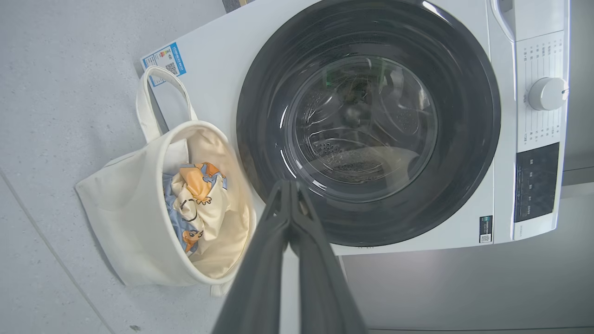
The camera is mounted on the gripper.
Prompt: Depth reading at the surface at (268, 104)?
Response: about 18.5 in

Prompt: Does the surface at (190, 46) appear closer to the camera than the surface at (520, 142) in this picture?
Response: no

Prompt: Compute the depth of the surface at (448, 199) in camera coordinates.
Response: about 17.3 in

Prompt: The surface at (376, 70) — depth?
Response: about 17.0 in

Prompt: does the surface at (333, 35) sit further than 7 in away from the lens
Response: yes

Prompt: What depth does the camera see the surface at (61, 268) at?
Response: about 14.2 in

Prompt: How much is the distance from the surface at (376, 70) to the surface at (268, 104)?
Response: about 8.7 in

